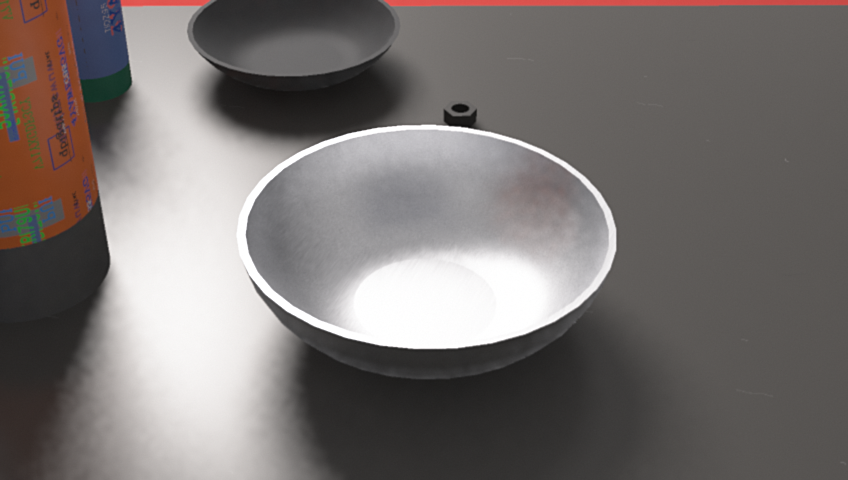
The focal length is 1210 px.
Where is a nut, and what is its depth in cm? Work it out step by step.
Location: (460, 114)
Edge pixels: (443, 115), (476, 115)
Size in the image = 476 − 443 = 33 px
Actual size ≈ 1.8 cm
Depth = focal length × actual size / size in the image = 1210 × 1.8 / 33 = 66.0 cm
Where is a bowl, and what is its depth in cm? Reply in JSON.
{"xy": [293, 40], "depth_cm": 74.0}
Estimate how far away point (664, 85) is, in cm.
70.9
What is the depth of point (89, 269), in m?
0.540
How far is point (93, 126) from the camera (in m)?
0.664
